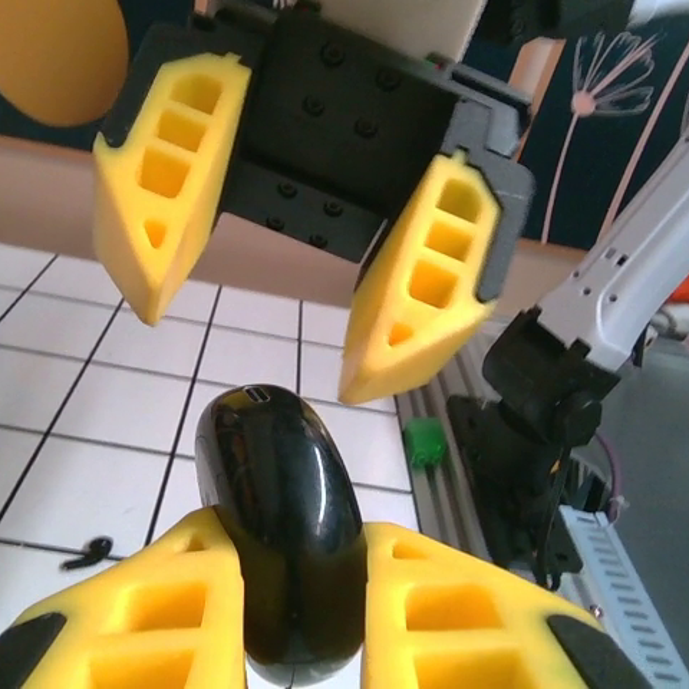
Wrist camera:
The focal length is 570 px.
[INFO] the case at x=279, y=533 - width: 0.7 in
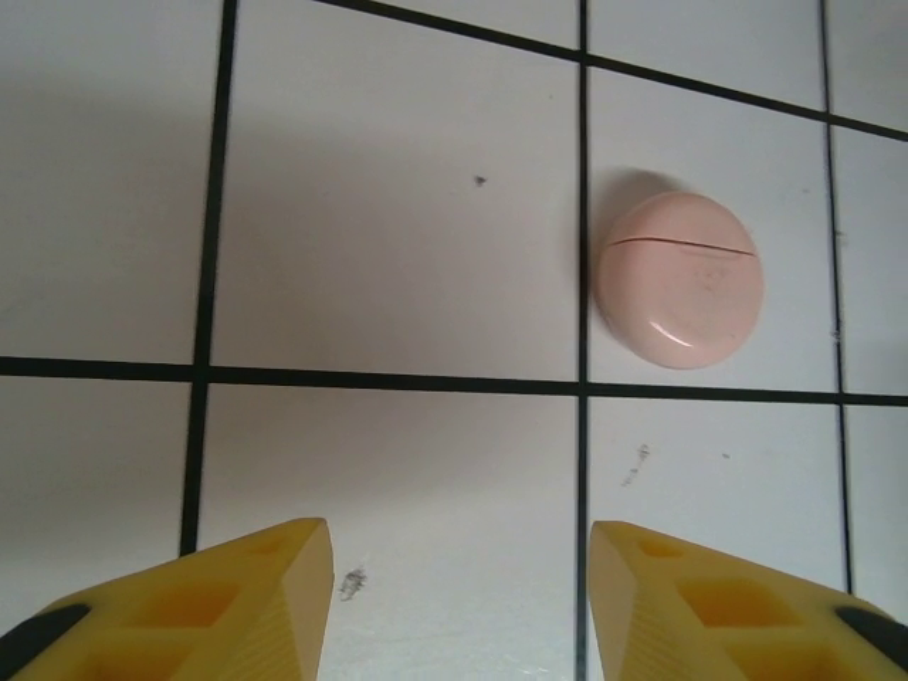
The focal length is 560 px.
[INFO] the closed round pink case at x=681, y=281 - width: 1.9 in
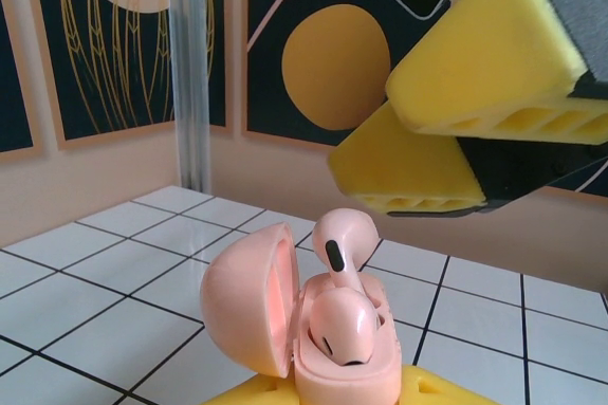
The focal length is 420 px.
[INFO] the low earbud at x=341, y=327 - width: 0.5 in
